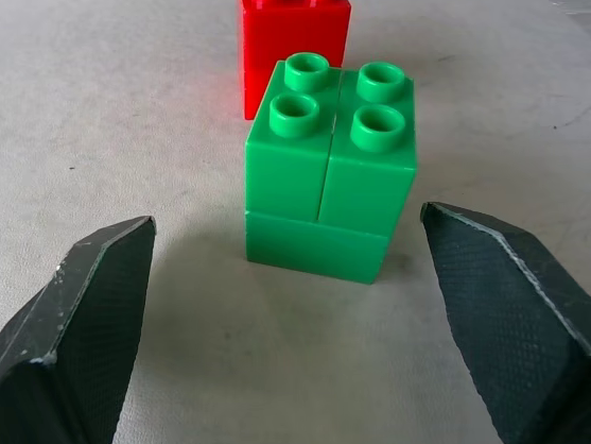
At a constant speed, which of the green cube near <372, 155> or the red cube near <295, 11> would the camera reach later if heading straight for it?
the red cube

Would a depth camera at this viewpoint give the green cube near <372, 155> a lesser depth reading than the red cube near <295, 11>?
yes

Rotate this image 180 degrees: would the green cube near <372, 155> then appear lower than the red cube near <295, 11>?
no

